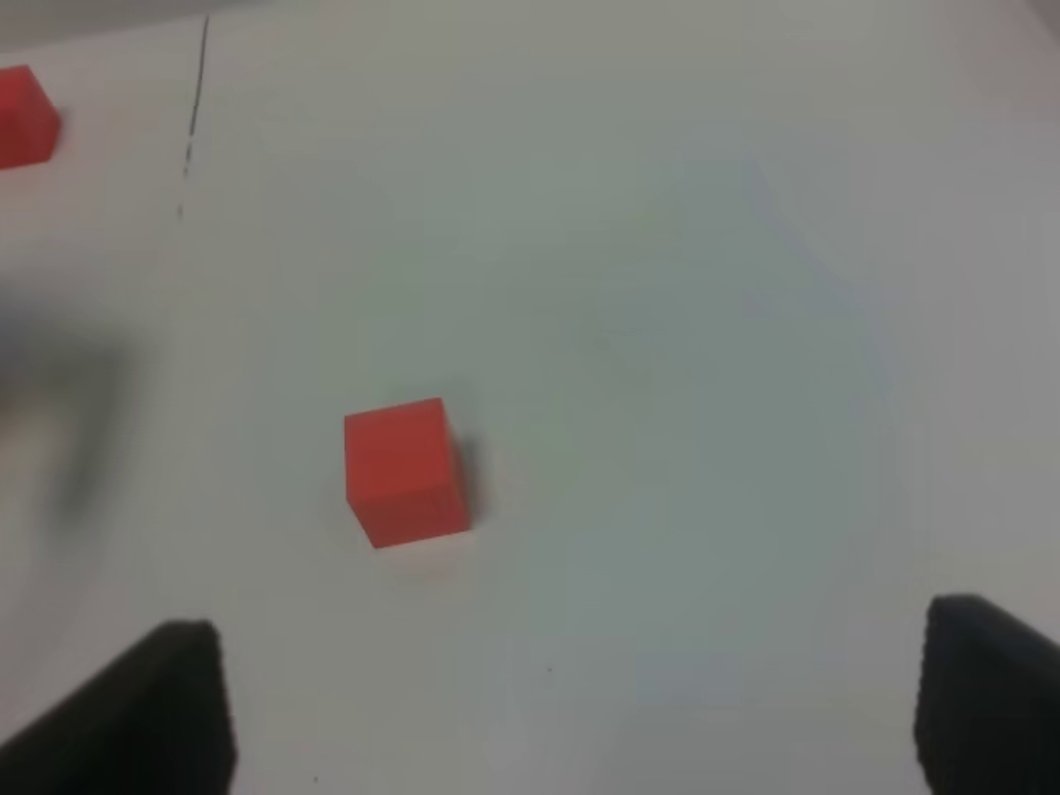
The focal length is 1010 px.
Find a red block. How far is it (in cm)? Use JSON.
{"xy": [22, 116], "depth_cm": 55.7}
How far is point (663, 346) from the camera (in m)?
0.46
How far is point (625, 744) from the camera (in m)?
0.35
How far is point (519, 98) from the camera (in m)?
0.59
